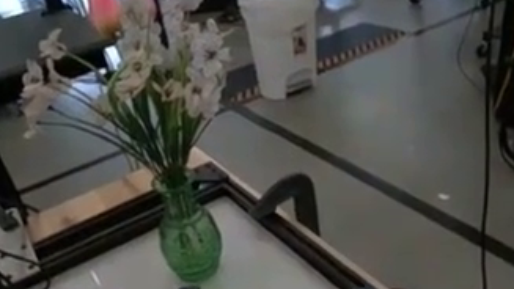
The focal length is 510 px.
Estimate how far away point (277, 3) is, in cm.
282.3
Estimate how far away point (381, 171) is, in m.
2.349
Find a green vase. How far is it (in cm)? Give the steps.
Location: (189, 231)
Opposite edges: (158, 233), (218, 227)
Span in pixels = sqrt((218 - 158)^2 + (233 - 227)^2) = 60 px
True span: about 7.0 cm
Depth = focal length * true span / span in pixels = 510 * 7.0 / 60 = 59.5 cm
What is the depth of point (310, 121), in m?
2.864
